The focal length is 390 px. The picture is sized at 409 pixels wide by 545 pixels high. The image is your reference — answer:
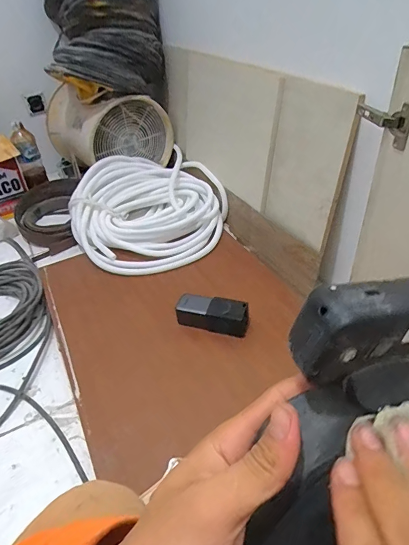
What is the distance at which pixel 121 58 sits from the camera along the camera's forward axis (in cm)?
114.7

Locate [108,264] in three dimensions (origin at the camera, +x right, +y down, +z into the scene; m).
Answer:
(-0.276, -0.025, 1.101)

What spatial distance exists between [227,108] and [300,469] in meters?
1.31

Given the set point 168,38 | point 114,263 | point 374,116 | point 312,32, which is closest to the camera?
point 374,116

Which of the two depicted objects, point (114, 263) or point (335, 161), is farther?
point (114, 263)

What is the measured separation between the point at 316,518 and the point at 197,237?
3.209 ft

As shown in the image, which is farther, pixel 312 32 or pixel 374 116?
pixel 312 32

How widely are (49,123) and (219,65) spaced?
76.2 cm

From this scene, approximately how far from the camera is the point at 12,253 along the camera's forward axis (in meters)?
1.24

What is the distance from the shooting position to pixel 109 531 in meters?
0.21

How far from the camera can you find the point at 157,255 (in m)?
1.10

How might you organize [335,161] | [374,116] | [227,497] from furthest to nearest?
1. [335,161]
2. [374,116]
3. [227,497]

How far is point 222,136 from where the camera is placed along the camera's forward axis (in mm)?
1377

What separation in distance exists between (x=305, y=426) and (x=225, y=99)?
1.30 metres

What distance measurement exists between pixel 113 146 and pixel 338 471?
4.377 feet

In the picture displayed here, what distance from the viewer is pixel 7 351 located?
0.95m

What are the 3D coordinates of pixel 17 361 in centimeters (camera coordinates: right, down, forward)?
(-45.1, 21.4, 93.2)

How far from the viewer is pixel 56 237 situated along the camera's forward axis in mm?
1307

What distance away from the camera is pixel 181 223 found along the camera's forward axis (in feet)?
3.79

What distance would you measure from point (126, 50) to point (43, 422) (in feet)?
3.44

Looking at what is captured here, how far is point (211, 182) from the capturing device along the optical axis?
1271 mm

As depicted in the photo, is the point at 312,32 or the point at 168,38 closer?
the point at 168,38

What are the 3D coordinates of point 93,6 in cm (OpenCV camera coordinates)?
(-34.3, -82.3, 115.1)
